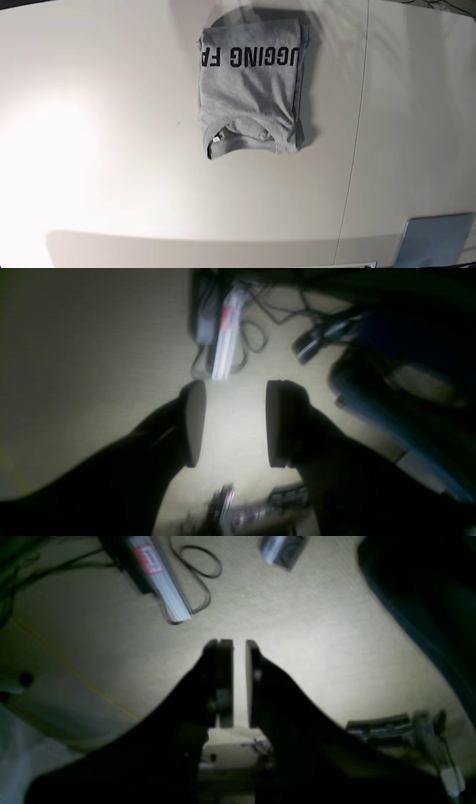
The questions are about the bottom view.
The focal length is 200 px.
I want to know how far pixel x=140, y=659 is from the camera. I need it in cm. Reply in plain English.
Roughly 101.9 cm.

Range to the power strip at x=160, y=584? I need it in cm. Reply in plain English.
The power strip at x=160, y=584 sits about 68.6 cm away.

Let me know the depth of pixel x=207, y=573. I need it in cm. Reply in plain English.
71.5 cm or so.

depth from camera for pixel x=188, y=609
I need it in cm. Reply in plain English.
About 77.7 cm.

